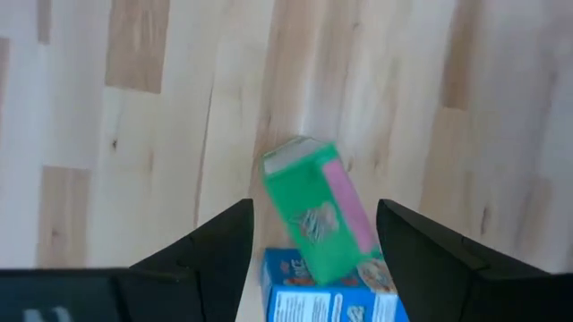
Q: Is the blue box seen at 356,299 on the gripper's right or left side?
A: right
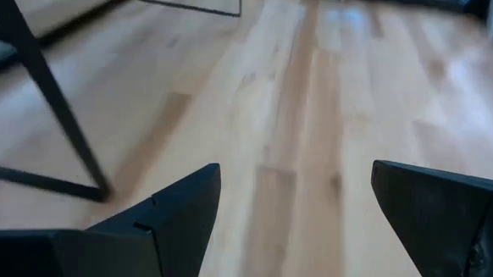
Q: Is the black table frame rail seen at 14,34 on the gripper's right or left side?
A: left
